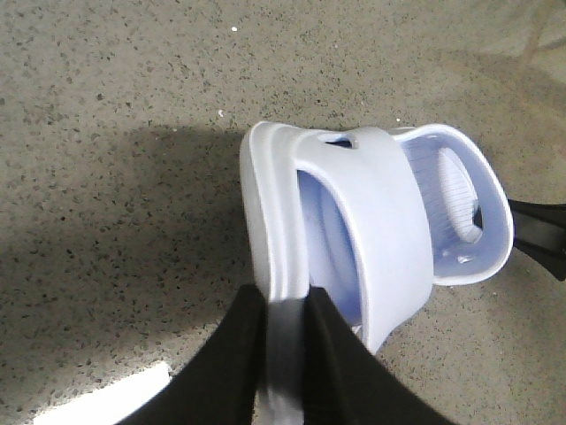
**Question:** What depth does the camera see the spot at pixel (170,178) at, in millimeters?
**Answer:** 236 millimeters.

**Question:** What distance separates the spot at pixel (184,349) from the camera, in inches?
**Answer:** 8.7 inches.

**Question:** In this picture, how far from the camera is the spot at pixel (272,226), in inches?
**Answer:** 4.7 inches.

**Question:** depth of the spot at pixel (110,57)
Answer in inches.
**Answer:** 9.1 inches.

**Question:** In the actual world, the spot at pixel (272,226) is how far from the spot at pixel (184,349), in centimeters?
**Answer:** 13.3 centimeters.

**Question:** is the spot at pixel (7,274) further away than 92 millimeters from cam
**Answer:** Yes.

